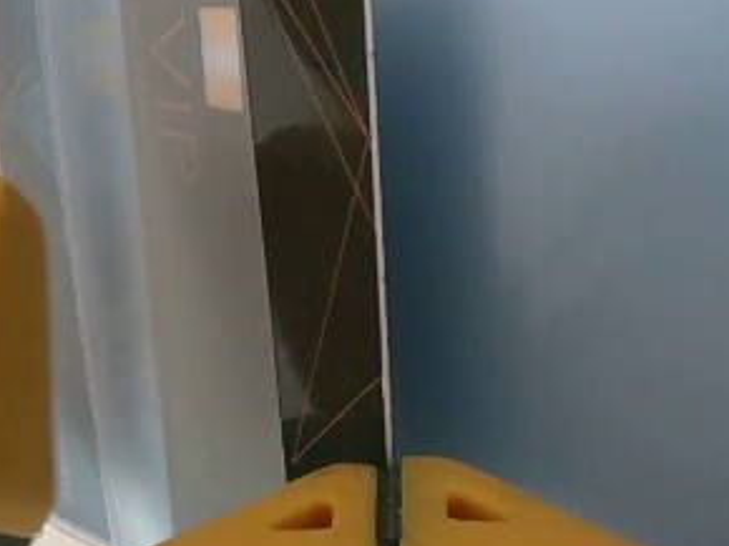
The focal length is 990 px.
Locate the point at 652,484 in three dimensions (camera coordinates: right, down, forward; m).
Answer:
(0.027, 0.019, 0.094)

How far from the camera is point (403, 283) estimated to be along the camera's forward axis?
10.9 centimetres

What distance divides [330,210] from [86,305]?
0.05 m

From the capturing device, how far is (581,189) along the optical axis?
0.09 metres

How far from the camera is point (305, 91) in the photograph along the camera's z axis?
0.09m

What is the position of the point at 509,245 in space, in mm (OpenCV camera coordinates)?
(14, -3, 97)

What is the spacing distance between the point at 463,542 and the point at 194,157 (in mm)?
52

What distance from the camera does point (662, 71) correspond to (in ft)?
0.27

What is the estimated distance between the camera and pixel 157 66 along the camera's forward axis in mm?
110

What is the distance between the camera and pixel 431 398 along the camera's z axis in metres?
0.11

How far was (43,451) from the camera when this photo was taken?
11.9cm

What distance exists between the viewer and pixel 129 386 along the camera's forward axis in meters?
0.13

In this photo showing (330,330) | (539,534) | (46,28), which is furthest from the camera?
(46,28)

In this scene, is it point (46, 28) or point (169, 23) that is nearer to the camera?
point (169, 23)

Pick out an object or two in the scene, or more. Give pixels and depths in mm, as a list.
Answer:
- dark card (307,207): 96 mm

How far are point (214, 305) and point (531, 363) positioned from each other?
3.6 cm

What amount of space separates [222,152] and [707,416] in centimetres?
5.3

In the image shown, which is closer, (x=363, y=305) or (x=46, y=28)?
(x=363, y=305)
